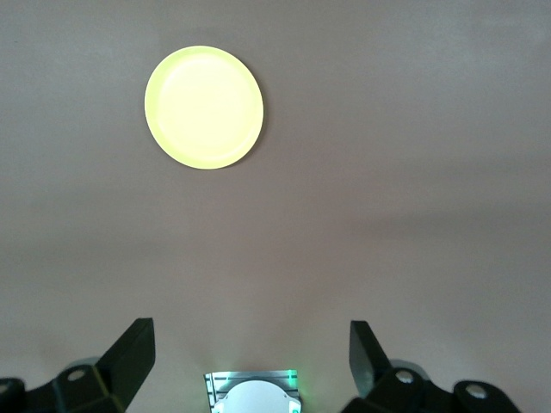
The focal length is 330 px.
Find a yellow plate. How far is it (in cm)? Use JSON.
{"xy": [204, 107], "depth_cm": 53.0}
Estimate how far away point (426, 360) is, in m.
0.683
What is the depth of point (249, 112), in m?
0.529
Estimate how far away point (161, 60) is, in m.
0.512
